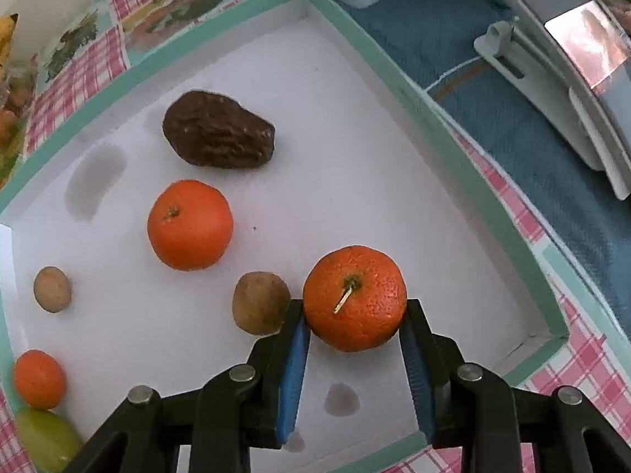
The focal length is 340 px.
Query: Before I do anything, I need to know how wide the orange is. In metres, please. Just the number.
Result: 0.033
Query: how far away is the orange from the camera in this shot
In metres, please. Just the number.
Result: 0.101
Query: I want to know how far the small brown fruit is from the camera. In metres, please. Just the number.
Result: 0.120
